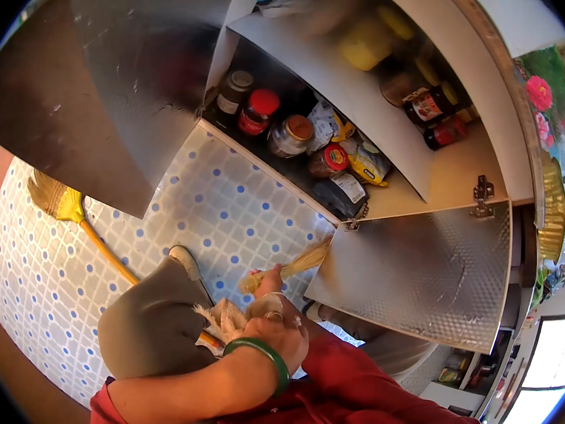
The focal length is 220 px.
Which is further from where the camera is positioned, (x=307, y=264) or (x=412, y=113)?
(x=307, y=264)

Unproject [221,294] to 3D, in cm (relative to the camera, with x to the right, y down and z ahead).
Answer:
(-19.4, 26.3, 63.6)

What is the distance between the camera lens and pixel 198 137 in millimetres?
642

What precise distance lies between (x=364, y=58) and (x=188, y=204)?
647mm

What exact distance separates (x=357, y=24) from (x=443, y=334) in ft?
2.298

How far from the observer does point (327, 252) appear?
729 millimetres

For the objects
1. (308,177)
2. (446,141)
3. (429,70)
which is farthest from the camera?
(308,177)

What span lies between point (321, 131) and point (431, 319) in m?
0.541

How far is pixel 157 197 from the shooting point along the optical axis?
58.1 centimetres

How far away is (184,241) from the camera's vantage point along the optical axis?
0.605m

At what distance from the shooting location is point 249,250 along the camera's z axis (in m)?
0.687

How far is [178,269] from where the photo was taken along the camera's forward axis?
460 mm

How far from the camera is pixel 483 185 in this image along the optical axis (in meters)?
0.317

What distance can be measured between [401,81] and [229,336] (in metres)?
0.647

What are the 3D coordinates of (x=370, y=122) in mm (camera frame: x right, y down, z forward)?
(199, -203, 430)

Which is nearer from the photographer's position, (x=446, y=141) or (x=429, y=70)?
(x=429, y=70)

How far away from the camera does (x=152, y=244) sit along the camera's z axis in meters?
0.566

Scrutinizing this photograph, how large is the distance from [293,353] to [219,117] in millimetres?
655

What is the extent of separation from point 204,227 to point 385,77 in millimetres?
702

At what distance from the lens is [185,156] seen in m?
0.629

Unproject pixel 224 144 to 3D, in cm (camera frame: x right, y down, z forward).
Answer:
(-19.9, -22.9, 69.4)

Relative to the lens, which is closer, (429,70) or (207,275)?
(429,70)

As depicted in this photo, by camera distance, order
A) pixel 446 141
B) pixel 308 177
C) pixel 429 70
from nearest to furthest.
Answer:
pixel 429 70, pixel 446 141, pixel 308 177
